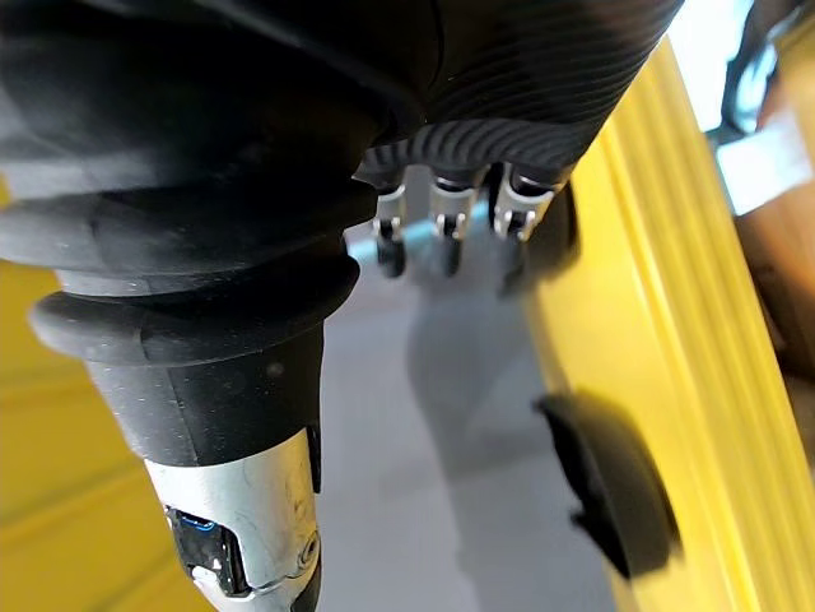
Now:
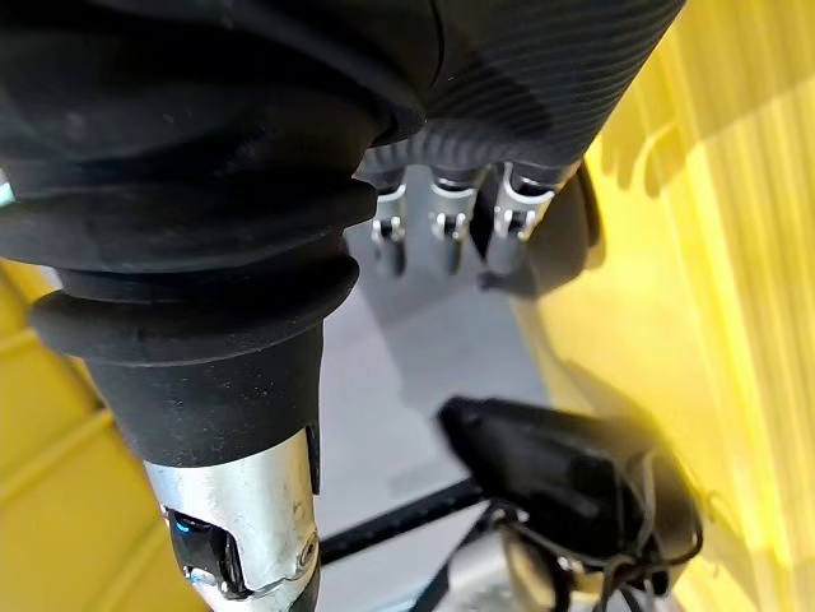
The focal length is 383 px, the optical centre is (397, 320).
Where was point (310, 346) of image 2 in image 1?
on the gripper
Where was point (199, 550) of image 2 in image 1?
on the gripper
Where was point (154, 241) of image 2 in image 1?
on the gripper
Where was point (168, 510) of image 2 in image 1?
on the gripper
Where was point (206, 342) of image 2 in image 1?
on the gripper
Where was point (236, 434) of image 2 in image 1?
on the gripper
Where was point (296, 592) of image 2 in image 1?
on the gripper
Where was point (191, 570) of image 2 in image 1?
on the gripper
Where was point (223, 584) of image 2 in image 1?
on the gripper
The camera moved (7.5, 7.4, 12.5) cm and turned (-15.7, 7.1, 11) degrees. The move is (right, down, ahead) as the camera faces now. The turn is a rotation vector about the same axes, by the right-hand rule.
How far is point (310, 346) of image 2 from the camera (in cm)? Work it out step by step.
In image 1: it moves with the camera, so can't triangulate
Estimated depth ~ 7.2 cm
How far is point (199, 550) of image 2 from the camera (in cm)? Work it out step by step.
In image 1: it moves with the camera, so can't triangulate
Estimated depth ~ 8.2 cm
